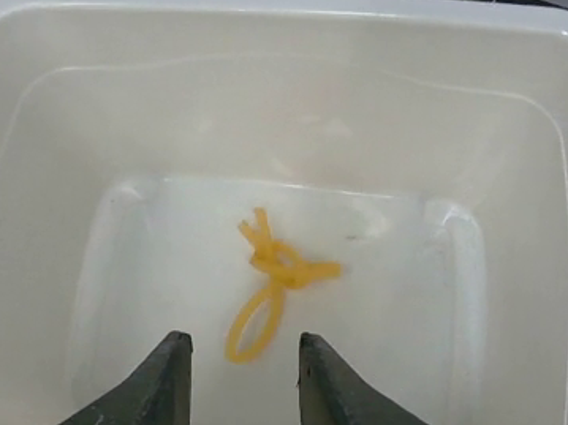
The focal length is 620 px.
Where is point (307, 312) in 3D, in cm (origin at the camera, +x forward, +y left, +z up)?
(42.4, -1.6, -6.9)

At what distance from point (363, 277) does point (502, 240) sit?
9.4 centimetres

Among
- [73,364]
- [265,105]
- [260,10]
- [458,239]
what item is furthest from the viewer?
[458,239]

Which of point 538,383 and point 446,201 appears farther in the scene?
point 446,201

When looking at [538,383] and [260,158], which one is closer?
[538,383]

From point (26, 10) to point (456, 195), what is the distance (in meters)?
0.290

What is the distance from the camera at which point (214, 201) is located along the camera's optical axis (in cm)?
45.5

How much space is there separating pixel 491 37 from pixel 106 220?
0.287m

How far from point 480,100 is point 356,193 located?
12.9cm

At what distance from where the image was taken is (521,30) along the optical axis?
11.59 inches

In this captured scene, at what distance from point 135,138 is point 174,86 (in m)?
0.071

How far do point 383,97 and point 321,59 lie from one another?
4.5 cm

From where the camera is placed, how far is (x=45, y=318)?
1.252 feet

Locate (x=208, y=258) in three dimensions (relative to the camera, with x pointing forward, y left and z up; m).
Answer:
(0.440, 0.054, -0.033)

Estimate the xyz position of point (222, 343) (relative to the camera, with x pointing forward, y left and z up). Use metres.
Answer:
(0.418, 0.042, -0.090)

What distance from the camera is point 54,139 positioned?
376 millimetres

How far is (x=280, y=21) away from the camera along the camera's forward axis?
0.306 m

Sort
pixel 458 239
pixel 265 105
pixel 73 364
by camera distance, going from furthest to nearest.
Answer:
1. pixel 458 239
2. pixel 73 364
3. pixel 265 105

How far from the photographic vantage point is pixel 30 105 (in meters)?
0.348

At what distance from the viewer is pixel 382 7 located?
30.1cm

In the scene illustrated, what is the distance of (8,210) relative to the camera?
0.342 m

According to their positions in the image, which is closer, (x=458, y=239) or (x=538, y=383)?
(x=538, y=383)

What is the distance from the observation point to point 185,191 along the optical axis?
1.506ft
